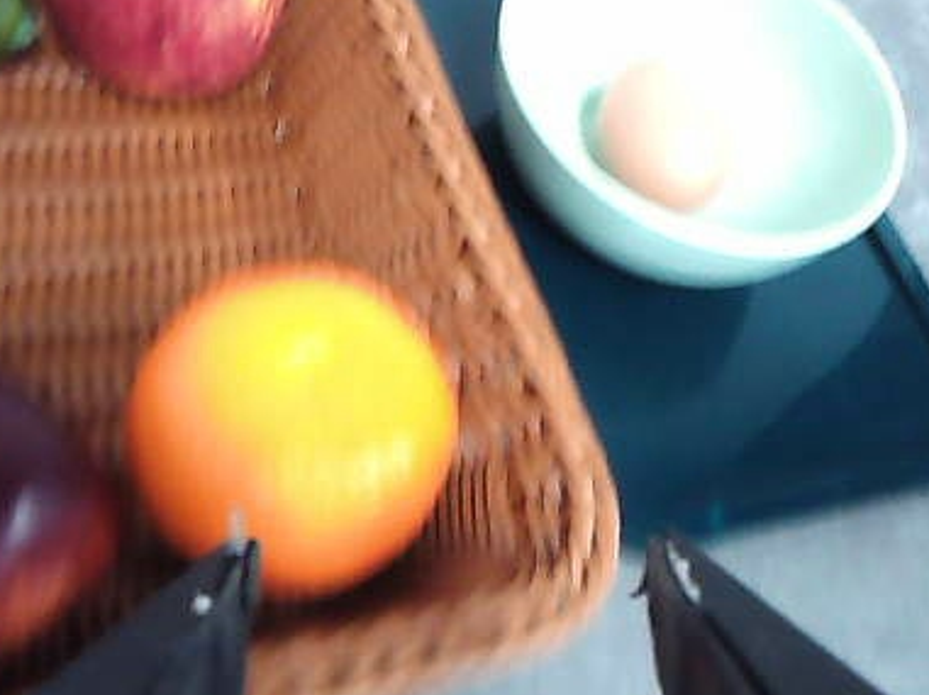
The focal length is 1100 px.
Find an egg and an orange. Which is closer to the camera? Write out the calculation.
Egg: pixel (662, 140), depth ≈ 38.2 cm
Orange: pixel (293, 413), depth ≈ 24.1 cm
Depths: 24.1 < 38.2
Closer: orange
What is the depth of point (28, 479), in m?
0.221
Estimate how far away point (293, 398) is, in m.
0.243
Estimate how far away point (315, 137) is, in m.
0.343
